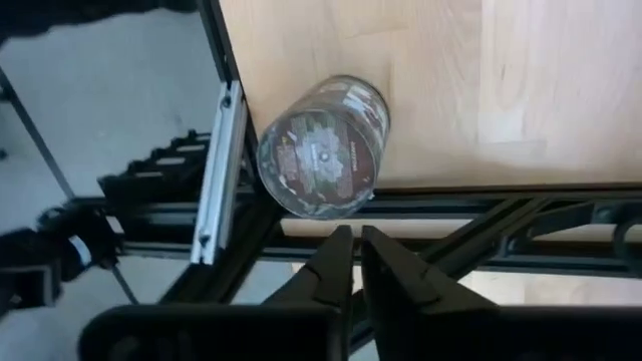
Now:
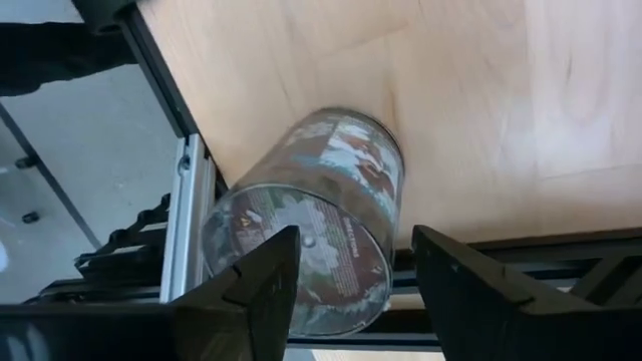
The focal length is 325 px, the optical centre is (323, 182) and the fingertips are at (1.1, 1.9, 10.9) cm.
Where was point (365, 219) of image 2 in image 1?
[368, 139]
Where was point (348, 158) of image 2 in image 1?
[359, 106]
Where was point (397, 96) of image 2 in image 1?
[392, 74]
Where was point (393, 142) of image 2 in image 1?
[385, 105]
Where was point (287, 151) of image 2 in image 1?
[319, 96]
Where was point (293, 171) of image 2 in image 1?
[328, 105]
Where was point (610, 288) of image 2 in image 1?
[503, 213]
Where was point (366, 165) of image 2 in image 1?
[369, 112]
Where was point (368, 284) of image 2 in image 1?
[359, 189]
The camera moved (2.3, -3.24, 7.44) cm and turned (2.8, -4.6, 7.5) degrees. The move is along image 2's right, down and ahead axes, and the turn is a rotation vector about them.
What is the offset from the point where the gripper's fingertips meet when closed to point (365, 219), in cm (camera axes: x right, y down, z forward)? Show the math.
In image 1: (368, 139)
Lens distortion: small
With the camera's turn undone = (368, 139) rotated by (-2.8, 4.6, -7.5) degrees = (389, 147)
Parallax in y = 147 - 219 = -72 px
Pixels from centre = 147 - 182 = -35 px
Depth = (focal length * move down - pixels from centre * move ahead) / parallax = (325 * (-3.24) - (-35) * 7.44) / (-72) = (-1053 - (-260.4)) / (-72) = -792.6 / (-72) = 11.0 cm
Right of the camera = (x - centre x) * depth / focal length = (365 - 323) * 11.0 / 325 = 1.4 cm
Down from the camera = (y - centre y) * depth / focal length = (219 - 182) * 11.0 / 325 = 1.3 cm
From the fingertips = (right, down, depth) - fingertips = (1.4, 1.3, 11.0) - (1.1, 1.9, 10.9) = (0.3, -0.6, 0.1) cm
Would closing now pinch that exact spot? yes
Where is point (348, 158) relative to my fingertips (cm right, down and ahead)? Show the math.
In image 1: (359, 106)
Lens distortion: small
With the camera's turn undone = (359, 106) rotated by (-2.8, 4.6, -7.5) degrees = (376, 116)
Parallax in y = 116 - 158 = -42 px
Pixels from centre = 116 - 182 = -66 px
Depth = (focal length * move down - pixels from centre * move ahead) / parallax = (325 * (-3.24) - (-66) * 7.44) / (-42) = (-1053 - (-491.04)) / (-42) = -561.96 / (-42) = 13.4 cm
Right of the camera = (x - centre x) * depth / focal length = (348 - 323) * 13.4 / 325 = 1.0 cm
Down from the camera = (y - centre y) * depth / focal length = (158 - 182) * 13.4 / 325 = -1.0 cm
From the fingertips = (right, down, depth) - fingertips = (1.0, -1.0, 13.4) - (1.1, 1.9, 10.9) = (-0.1, -2.9, 2.5) cm
Would closing now pinch that exact spot? no
